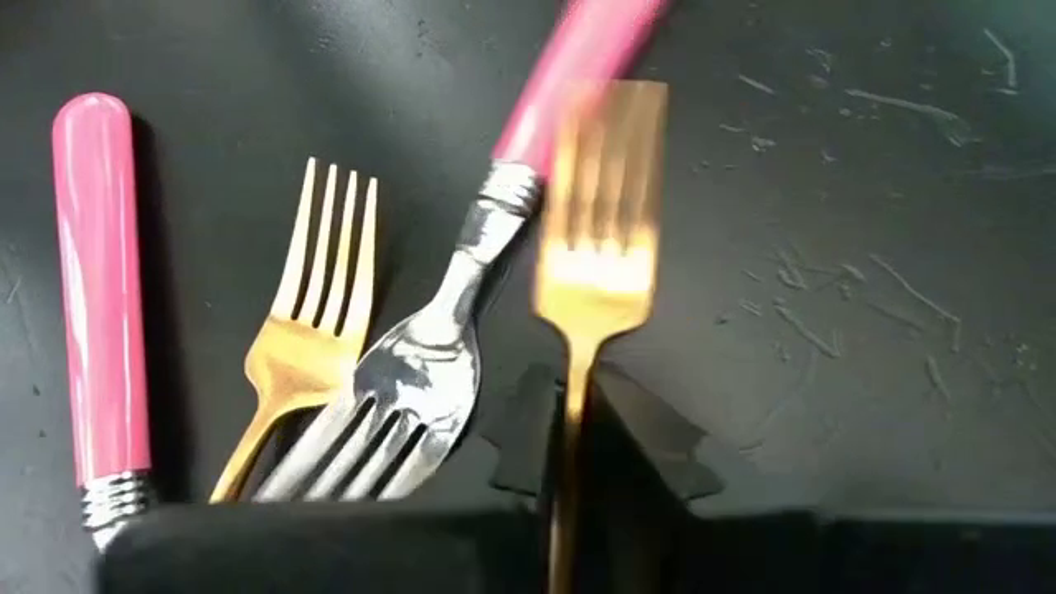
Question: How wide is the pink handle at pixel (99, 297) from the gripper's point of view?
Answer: 0.7 inches

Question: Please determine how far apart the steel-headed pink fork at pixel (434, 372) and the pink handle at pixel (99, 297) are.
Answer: 3.0 inches

